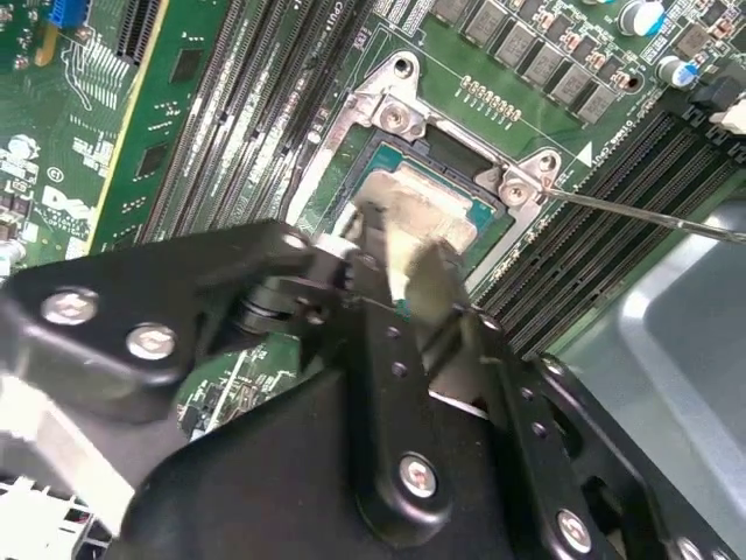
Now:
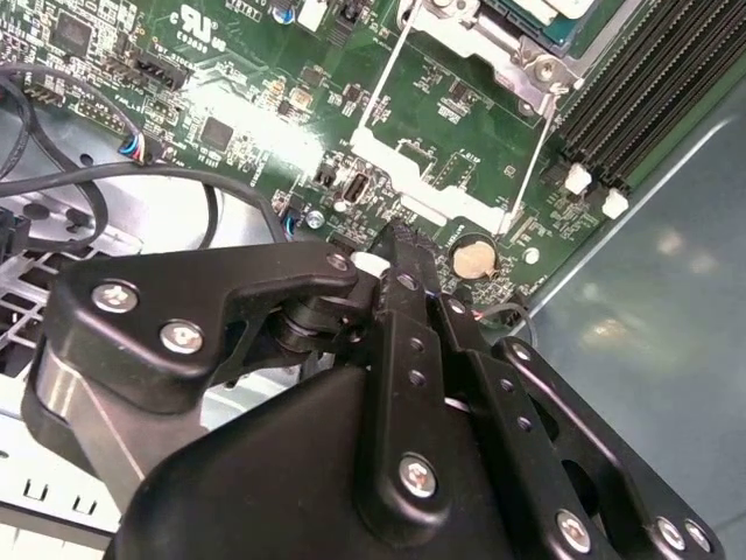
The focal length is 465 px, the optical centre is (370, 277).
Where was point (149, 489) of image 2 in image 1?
on the gripper
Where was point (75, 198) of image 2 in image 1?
out of view
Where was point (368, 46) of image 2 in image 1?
hidden
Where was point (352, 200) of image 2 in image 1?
hidden
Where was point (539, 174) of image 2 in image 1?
hidden
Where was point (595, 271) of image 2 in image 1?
hidden
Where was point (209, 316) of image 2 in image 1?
on the gripper
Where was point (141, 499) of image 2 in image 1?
on the gripper
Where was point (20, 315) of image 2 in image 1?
out of view
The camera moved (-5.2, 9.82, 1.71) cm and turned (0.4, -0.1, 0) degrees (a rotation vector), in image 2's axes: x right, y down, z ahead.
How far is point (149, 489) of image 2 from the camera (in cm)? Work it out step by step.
Same point in image 1: it moves with the camera, so can't triangulate
Estimated depth ≈ 5.2 cm
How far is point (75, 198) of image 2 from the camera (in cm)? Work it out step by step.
Same point in image 1: out of view, so can't triangulate
Estimated depth ≈ 21.6 cm
